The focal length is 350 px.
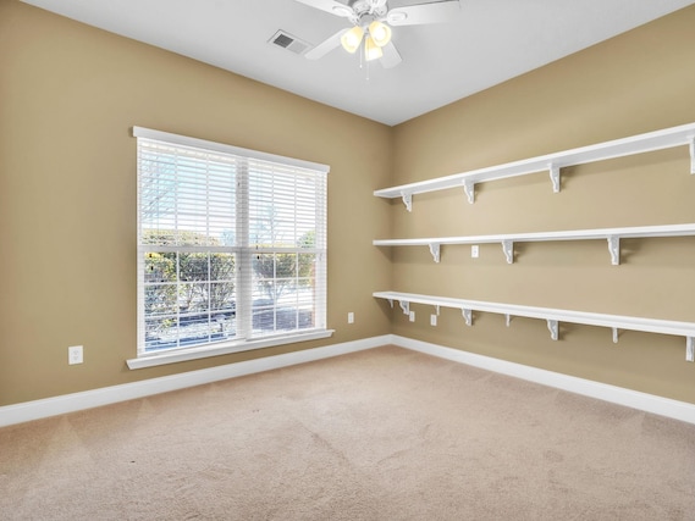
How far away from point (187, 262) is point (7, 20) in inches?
77.6

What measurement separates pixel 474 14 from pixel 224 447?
3.31m

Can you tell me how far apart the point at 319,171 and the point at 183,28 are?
172 cm

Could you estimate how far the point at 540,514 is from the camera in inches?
61.4

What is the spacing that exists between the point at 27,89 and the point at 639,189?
440 centimetres

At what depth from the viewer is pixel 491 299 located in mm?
3523

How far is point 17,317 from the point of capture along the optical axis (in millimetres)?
2415

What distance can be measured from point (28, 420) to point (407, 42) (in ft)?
12.7

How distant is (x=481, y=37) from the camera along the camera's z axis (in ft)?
8.92

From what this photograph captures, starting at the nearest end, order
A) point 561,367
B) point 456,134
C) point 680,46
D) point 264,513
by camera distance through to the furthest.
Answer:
point 264,513 → point 680,46 → point 561,367 → point 456,134

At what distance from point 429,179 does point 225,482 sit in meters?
3.43

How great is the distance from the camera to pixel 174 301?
299cm

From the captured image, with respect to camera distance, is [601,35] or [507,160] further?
[507,160]

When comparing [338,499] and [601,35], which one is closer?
[338,499]

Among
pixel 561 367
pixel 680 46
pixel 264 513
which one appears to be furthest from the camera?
pixel 561 367

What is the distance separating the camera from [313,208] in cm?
391

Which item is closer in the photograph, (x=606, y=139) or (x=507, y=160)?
(x=606, y=139)

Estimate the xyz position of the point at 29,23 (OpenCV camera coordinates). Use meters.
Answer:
(-2.18, -1.63, 2.45)

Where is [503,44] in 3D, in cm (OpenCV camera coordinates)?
(126, -174, 281)

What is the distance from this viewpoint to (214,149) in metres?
3.16

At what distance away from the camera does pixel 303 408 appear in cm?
268

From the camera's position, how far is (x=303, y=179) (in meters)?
3.82

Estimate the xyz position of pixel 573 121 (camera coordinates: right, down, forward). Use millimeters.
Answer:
(1907, -1177, 2952)
